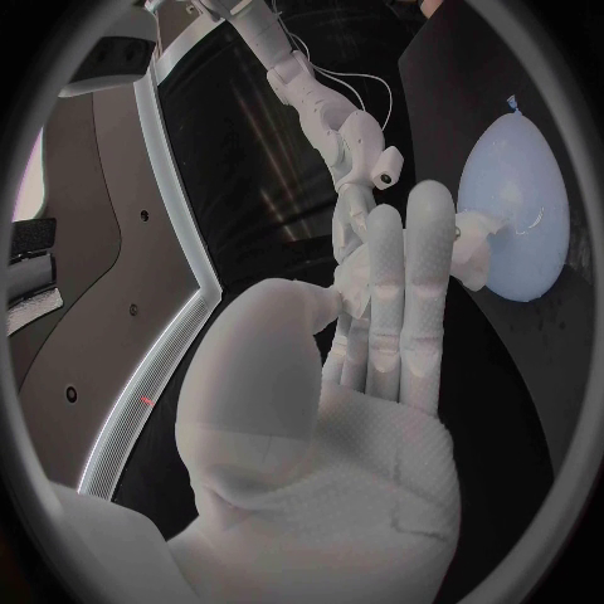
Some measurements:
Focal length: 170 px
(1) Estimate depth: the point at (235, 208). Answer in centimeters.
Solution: 118.0 centimetres
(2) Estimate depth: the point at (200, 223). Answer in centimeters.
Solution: 127.5 centimetres
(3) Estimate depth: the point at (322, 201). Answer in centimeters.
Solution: 108.7 centimetres
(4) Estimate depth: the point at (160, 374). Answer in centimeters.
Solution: 92.6 centimetres
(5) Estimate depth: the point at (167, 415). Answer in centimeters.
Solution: 78.6 centimetres
